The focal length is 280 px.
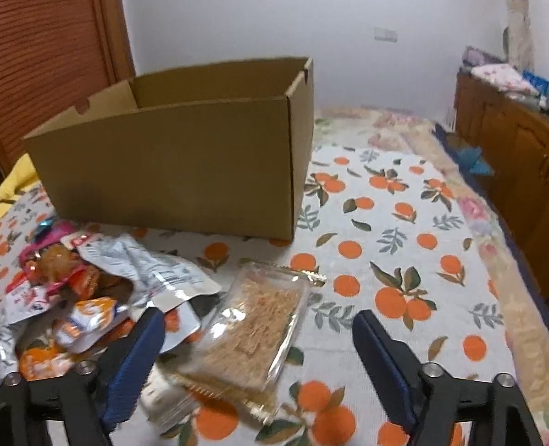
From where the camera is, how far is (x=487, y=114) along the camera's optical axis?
127.7 centimetres

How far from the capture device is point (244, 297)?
6.94 inches

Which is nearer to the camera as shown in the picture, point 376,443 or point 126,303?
point 376,443

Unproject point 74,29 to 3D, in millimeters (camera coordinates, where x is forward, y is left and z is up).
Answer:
(737, 802, 820)

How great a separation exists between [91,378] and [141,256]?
0.15 metres

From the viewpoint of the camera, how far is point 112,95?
35.6 centimetres

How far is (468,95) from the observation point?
57.88 inches

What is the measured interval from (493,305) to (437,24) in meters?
2.16

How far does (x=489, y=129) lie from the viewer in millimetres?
1292

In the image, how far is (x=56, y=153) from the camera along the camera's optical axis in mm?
218

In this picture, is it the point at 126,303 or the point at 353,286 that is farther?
the point at 353,286

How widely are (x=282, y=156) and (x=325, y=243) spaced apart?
8.9 cm

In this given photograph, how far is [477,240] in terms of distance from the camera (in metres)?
0.59

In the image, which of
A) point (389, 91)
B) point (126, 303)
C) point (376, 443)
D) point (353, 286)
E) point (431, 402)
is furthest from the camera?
point (389, 91)

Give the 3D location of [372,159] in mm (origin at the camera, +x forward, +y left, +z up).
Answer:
(353, -130, 84)

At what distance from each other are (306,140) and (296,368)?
0.711 ft

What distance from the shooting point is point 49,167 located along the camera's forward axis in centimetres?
23.5

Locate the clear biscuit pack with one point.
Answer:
[254, 334]
